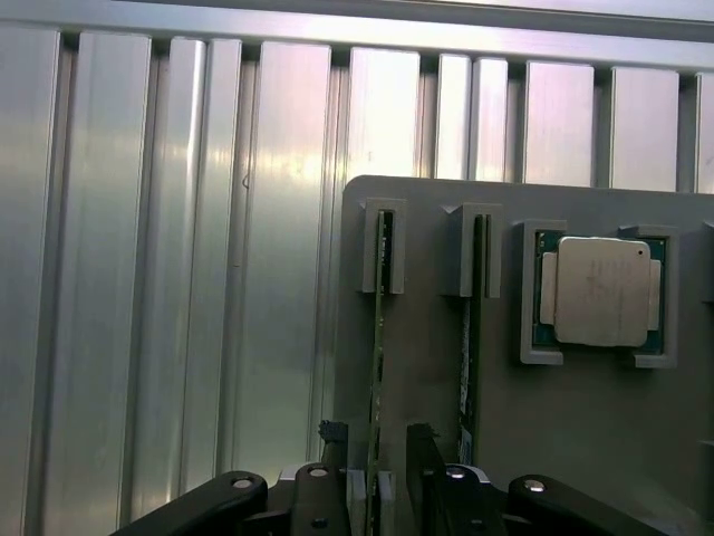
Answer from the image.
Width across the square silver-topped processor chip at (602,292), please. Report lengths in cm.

3.8 cm

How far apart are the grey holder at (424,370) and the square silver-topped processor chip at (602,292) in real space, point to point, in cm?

7.8 cm

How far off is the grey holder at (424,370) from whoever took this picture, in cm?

18.2 cm

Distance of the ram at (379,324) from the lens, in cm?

16.4 cm

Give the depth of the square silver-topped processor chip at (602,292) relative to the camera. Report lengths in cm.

17.3 cm

